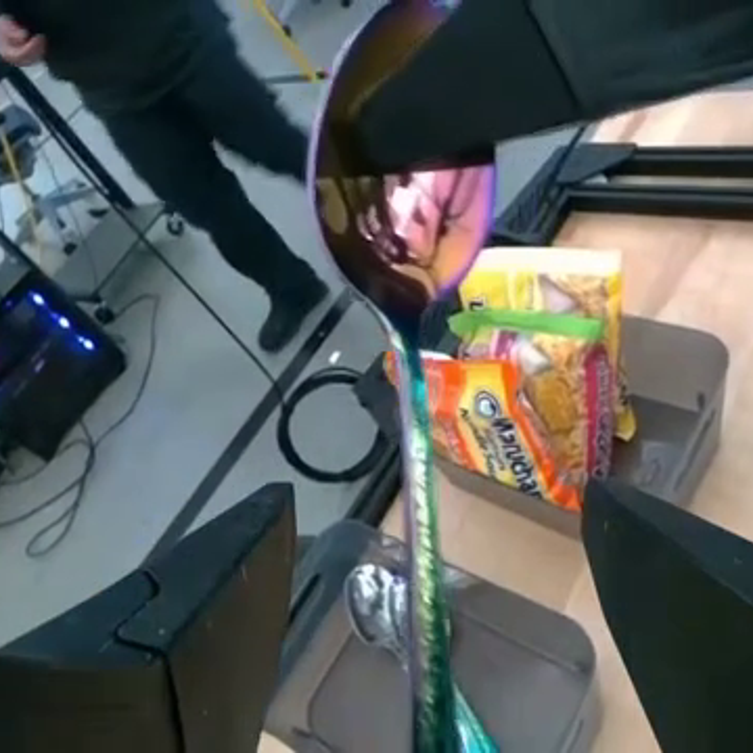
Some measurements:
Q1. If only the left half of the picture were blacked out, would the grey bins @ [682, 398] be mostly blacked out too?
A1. no

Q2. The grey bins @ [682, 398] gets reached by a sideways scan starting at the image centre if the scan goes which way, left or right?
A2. right

